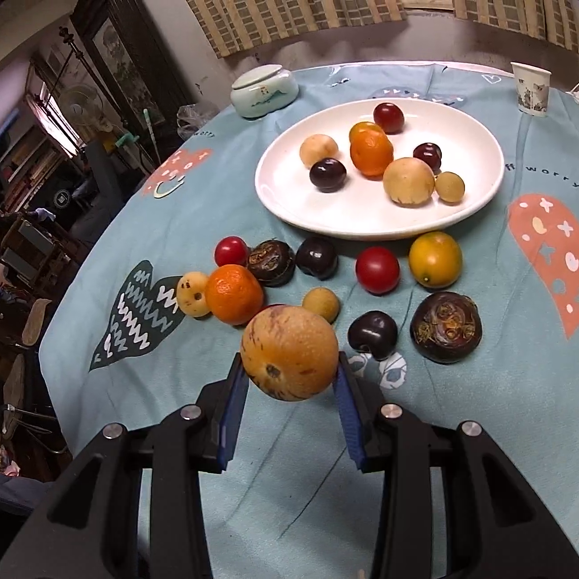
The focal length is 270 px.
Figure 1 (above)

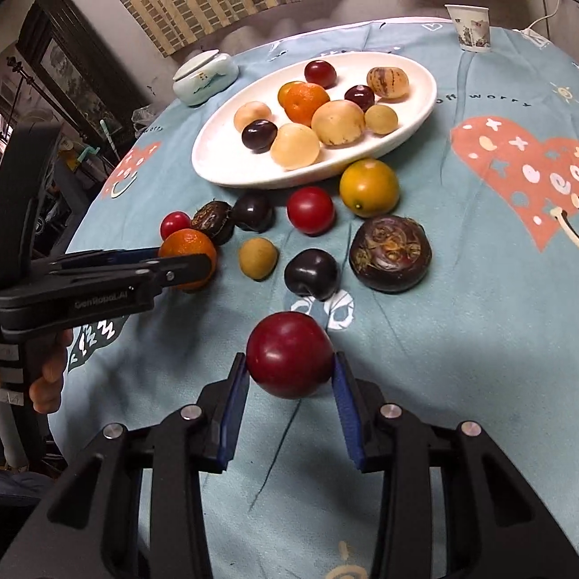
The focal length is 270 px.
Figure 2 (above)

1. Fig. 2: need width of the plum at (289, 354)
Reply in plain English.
The span of the plum at (289, 354) from edge to edge is 3.6cm.
